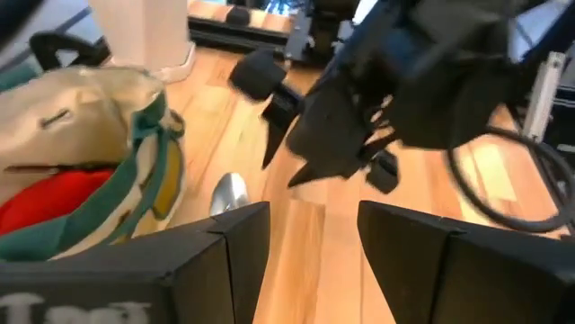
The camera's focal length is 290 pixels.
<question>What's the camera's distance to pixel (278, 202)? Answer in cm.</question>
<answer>36.0</answer>
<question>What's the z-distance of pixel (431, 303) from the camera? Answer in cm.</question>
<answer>7.1</answer>
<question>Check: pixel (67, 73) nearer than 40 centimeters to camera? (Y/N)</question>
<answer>Y</answer>
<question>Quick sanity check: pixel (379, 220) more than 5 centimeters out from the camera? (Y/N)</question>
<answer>Y</answer>
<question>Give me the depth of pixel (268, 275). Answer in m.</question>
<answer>0.302</answer>
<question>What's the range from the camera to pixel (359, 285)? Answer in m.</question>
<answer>0.305</answer>
